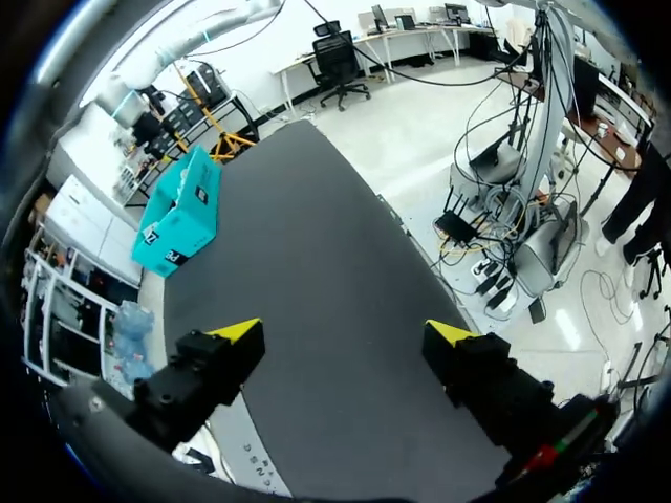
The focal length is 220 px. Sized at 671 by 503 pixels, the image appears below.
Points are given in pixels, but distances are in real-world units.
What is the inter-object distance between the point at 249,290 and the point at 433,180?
1.369 metres

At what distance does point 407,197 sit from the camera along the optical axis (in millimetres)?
1372

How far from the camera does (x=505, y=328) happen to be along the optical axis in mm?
784

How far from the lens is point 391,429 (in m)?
0.232

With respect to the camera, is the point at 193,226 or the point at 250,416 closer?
the point at 250,416

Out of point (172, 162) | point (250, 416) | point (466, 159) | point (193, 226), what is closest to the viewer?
point (250, 416)

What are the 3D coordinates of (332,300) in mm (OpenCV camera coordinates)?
(-13, 90, 362)

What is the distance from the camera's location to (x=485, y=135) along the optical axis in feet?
4.727

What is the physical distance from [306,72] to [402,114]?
5.843 feet

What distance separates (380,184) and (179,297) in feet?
4.497

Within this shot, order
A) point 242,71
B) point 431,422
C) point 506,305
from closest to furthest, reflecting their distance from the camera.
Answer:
1. point 431,422
2. point 506,305
3. point 242,71

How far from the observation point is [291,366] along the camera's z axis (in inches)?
12.88

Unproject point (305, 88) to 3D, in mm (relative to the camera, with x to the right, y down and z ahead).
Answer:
(-530, -2402, 2706)

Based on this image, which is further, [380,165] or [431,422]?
[380,165]

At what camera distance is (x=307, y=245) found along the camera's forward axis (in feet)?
1.425

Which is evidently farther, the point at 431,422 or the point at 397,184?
the point at 397,184

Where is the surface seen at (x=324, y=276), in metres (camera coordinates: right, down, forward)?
(-0.028, 0.052, 0.390)

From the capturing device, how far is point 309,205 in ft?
1.597

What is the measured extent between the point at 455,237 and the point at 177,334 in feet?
3.828

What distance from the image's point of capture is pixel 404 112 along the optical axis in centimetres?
189.1

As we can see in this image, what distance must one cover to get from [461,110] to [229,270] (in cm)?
241.4

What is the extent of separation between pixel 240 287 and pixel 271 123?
10.181ft

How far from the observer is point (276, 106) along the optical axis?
108.41 inches
